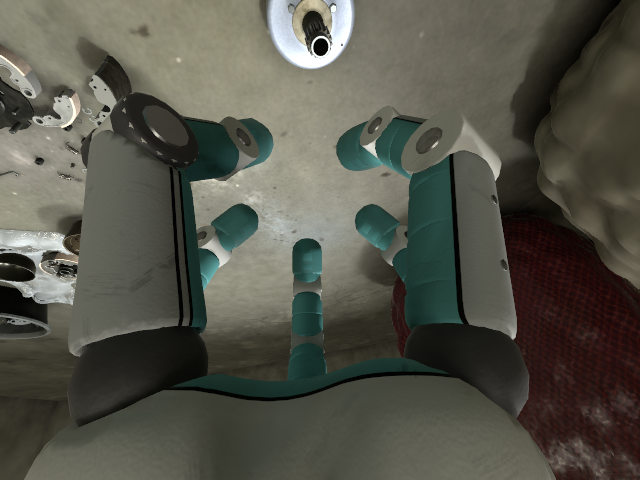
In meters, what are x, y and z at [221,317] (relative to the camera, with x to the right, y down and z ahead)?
(-0.421, 0.331, 1.153)

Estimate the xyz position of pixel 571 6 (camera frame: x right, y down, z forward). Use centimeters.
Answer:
(37.2, -34.6, 39.9)

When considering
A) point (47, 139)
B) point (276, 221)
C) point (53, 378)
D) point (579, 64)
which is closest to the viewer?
point (579, 64)

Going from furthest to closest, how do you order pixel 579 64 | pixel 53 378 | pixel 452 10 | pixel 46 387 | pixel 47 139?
pixel 46 387 → pixel 53 378 → pixel 47 139 → pixel 579 64 → pixel 452 10

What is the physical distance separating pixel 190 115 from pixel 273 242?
1.293 ft

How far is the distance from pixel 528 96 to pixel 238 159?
0.642 m

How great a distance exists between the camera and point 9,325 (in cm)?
83.5

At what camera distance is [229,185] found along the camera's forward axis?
58.3cm

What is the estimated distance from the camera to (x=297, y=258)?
0.518ft

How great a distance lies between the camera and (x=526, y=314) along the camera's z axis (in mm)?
593

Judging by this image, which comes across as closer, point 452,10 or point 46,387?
point 452,10

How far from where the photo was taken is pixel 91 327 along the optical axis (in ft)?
0.127

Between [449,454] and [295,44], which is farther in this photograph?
[295,44]

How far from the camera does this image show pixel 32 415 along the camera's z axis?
5.944ft

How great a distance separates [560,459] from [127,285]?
0.768 m

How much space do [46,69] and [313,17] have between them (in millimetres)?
378

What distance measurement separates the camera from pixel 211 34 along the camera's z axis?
1.208 feet

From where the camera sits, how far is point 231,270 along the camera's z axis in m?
0.861

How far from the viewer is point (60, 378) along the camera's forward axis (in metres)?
1.546

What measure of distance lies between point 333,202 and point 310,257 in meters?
0.525

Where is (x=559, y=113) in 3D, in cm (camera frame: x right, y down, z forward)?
(38.1, -20.1, 42.9)

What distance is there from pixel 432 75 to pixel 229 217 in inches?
18.70

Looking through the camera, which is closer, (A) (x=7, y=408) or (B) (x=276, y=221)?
(B) (x=276, y=221)
